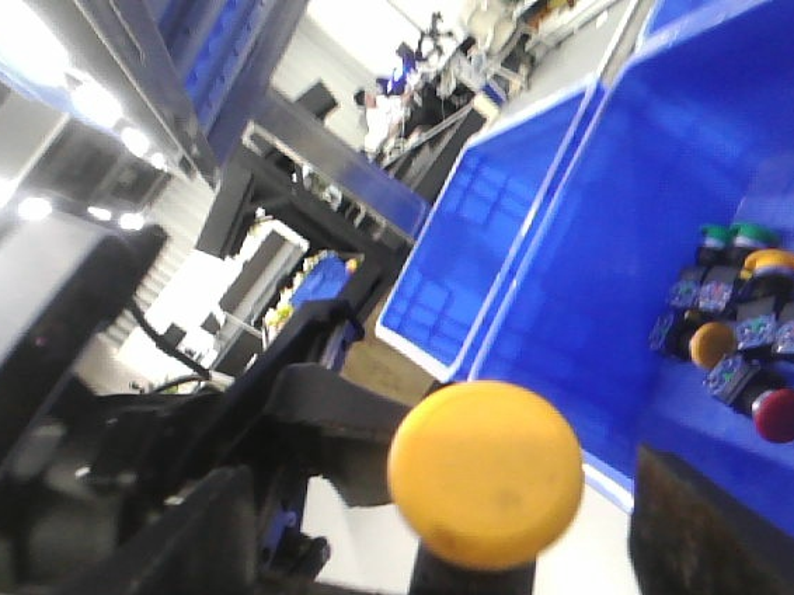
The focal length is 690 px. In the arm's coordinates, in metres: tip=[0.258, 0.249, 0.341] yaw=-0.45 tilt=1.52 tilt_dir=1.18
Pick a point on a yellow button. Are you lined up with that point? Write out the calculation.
Yellow button: pixel (484, 470)
Where the gripper would land if it went straight down: (510, 555)
Gap right in the image ≈ 0.002 m
Gap up in the image ≈ 0.016 m
Image right, in the arm's axes = (cos(yaw), sin(yaw)) = (cos(-0.45), sin(-0.45)) = (0.900, -0.435)
Image up, in the arm's axes = (-sin(yaw), cos(yaw)) = (0.435, 0.900)
Move = gap right * image right + gap up * image up = 0.002 * (0.900, -0.435) + 0.016 * (0.435, 0.900) = (0.009, 0.014) m
Target = tip + move = (0.258, 0.249) + (0.009, 0.014) = (0.267, 0.263) m
Distance to move = sqrt(0.009^2 + 0.014^2) = 0.017 m
Lined up (within 0.02 m)? 0.017 < 0.02, so yes
